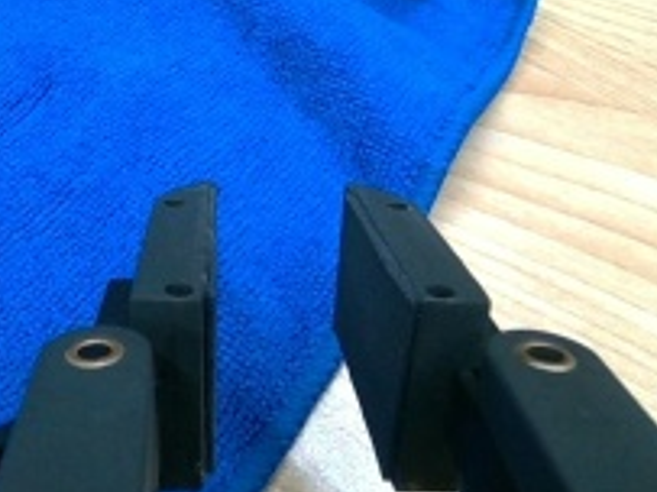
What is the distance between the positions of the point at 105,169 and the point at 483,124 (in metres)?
0.097

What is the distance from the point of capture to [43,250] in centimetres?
14.2

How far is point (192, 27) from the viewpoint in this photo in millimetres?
190

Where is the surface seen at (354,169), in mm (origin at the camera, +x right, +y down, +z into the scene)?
(6, -18, 170)

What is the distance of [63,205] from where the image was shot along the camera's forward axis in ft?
0.497

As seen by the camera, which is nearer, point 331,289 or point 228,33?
point 331,289

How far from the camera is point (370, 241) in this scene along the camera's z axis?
9.3 centimetres

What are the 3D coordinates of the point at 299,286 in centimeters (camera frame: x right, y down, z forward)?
(-0.6, 0.8, 14.7)

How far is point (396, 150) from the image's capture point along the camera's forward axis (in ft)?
0.566

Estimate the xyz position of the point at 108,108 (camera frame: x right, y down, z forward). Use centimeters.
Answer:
(-5.5, -3.4, 16.9)

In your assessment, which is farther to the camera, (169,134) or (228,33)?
(228,33)

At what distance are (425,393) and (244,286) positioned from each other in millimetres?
71

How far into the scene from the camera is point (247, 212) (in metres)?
0.158

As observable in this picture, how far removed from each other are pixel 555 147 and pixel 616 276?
3.9 cm

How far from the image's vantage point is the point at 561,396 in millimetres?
70

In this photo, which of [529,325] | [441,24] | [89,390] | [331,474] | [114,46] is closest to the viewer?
[89,390]

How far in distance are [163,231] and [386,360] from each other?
0.032 meters

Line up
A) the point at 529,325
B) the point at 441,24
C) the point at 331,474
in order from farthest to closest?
1. the point at 441,24
2. the point at 529,325
3. the point at 331,474

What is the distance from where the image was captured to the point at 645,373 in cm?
15.4

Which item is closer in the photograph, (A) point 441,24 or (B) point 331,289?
(B) point 331,289

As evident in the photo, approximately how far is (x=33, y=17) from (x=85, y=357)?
14.6cm

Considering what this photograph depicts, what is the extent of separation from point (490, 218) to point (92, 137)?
3.79 inches

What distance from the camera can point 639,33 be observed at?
22.2cm
